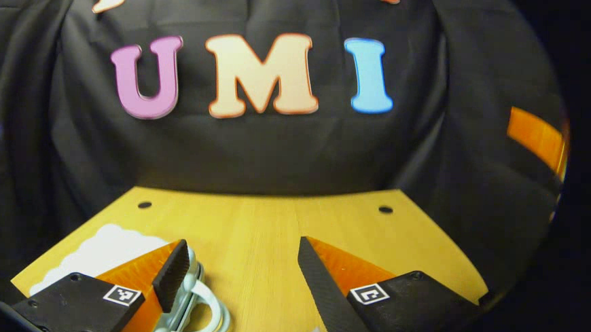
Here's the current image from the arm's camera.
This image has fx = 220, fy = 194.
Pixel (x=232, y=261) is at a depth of 47cm.
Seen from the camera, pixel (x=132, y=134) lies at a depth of 61cm.
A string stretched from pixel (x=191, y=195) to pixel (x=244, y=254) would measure 39cm.
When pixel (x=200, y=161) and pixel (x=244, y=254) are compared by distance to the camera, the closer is pixel (x=244, y=254).
